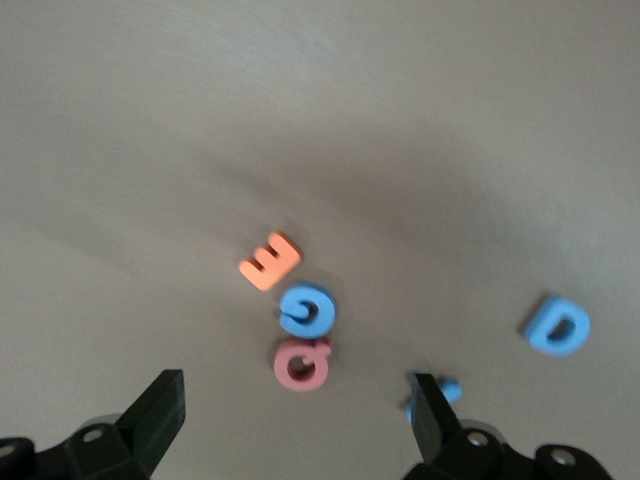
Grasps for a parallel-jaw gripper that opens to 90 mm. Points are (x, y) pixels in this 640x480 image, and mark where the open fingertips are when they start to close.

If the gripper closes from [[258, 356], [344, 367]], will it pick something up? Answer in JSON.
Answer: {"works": true}

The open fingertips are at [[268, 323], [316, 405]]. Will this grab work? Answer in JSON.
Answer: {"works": true}

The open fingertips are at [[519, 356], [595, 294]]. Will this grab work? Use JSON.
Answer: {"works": true}

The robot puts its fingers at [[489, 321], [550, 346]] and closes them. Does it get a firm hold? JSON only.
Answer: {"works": false, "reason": "finger_hits_object"}

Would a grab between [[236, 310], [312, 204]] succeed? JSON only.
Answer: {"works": true}

